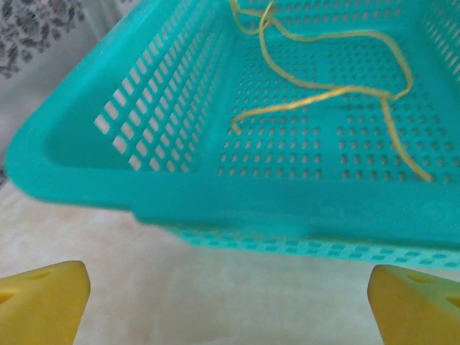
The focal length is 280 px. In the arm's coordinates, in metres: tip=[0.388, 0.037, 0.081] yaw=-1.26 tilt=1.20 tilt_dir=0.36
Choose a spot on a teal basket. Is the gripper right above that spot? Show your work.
Teal basket: at (133, 136)
Going straight down, the gripper lands at: (227, 278)
Offset right in the picture ≈ -0.052 m
Offset up in the picture ≈ 0.081 m
Picture right, in the arm's axes = (cos(yaw), sin(yaw)) = (cos(-1.26), sin(-1.26)) = (0.306, -0.952)
Picture up, in the arm's axes = (-sin(yaw), cos(yaw)) = (0.952, 0.306)
Move = offset right × picture right + offset up × picture up = -0.052 × (0.306, -0.952) + 0.081 × (0.952, 0.306) = (0.061, 0.074) m
Goal = tip + move = (0.388, 0.037) + (0.061, 0.074) = (0.449, 0.111) m
Distance to move = √(0.061² + 0.074²) = 0.096 m
Lined up (within 0.02 m)? 0.096 ≥ 0.02, so no
